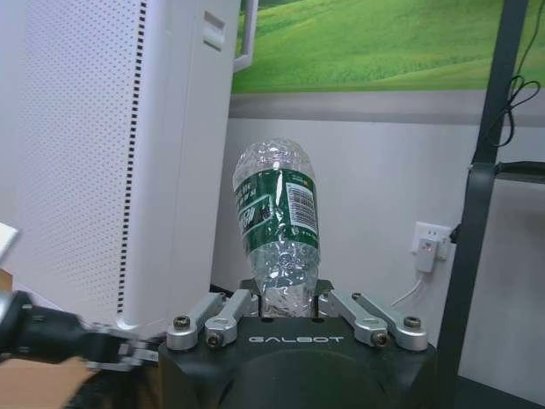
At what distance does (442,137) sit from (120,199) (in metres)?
0.791

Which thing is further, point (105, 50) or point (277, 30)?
point (277, 30)

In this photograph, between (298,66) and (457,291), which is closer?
(457,291)

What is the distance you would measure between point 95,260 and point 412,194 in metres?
0.816

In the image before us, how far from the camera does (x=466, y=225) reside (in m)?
0.617

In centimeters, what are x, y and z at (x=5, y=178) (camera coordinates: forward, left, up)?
(110.6, 87.4, 8.7)

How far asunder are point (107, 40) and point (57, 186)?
38.9 cm

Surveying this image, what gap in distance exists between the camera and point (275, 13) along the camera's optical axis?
1.134 m

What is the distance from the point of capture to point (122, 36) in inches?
28.38

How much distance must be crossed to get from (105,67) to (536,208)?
1017mm

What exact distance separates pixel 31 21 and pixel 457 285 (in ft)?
3.979

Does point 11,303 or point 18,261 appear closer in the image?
point 11,303

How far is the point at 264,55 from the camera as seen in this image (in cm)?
116.1

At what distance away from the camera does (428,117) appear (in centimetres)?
89.8

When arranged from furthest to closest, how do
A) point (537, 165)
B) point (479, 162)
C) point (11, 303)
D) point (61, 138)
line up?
point (61, 138)
point (479, 162)
point (537, 165)
point (11, 303)

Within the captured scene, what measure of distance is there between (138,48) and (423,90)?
2.291 feet

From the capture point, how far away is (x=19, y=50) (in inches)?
40.04

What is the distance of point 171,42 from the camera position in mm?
736

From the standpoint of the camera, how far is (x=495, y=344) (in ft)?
2.730

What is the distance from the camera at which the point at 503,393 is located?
0.780 metres

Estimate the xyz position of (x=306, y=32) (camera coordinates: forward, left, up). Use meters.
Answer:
(1.077, -0.105, 0.538)

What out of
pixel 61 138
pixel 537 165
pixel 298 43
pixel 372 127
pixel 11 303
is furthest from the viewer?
pixel 298 43

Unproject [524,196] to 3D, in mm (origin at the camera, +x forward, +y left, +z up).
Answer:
(795, -580, 18)
